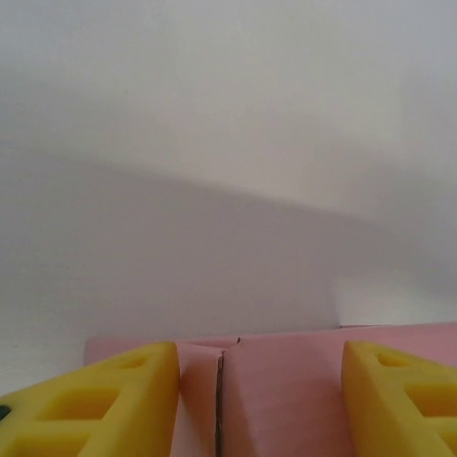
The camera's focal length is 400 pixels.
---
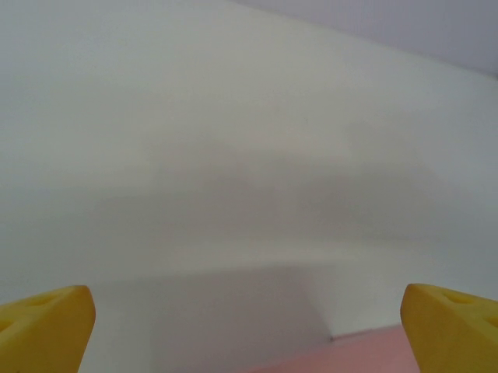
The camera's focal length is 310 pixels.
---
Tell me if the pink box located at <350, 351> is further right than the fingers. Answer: Yes
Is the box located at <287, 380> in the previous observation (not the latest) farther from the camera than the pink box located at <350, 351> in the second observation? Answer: No
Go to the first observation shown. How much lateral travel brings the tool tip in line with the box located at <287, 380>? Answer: 0.004 m right
